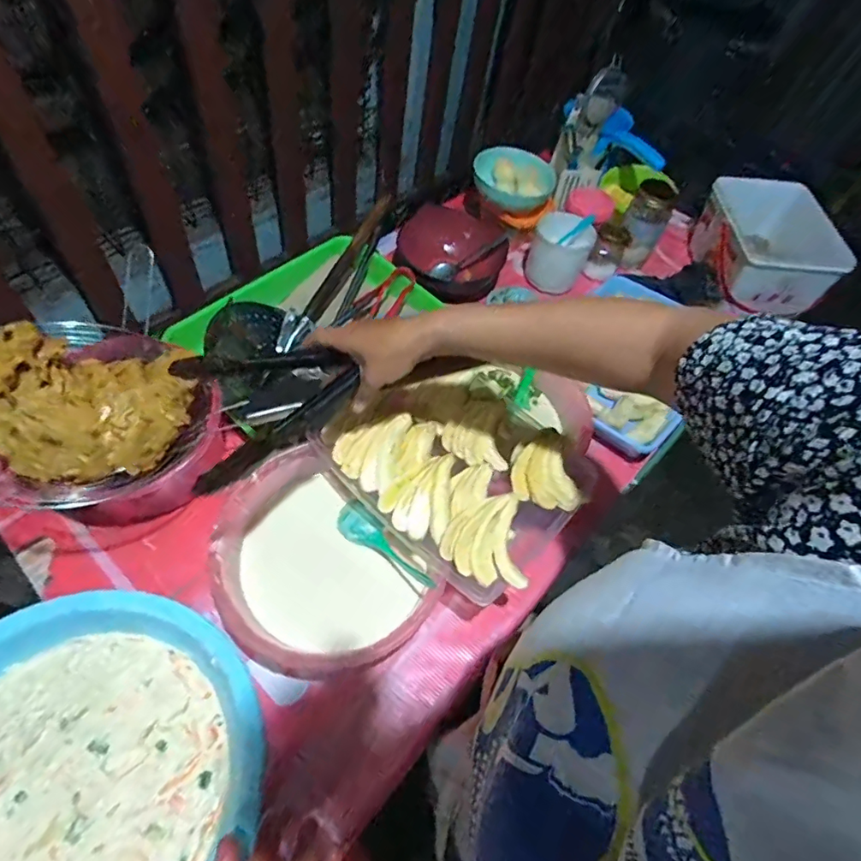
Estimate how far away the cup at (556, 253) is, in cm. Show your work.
Endpoints: (572, 213), (544, 293)
Real size ≈ 15.1 cm
Size in the image = √((572 - 544)² + (293 - 213)²) = 85 px
Focal length ≈ 500 px
Depth = focal length · real size / size in the image = 500 · 15.1 / 85 = 88.8 cm
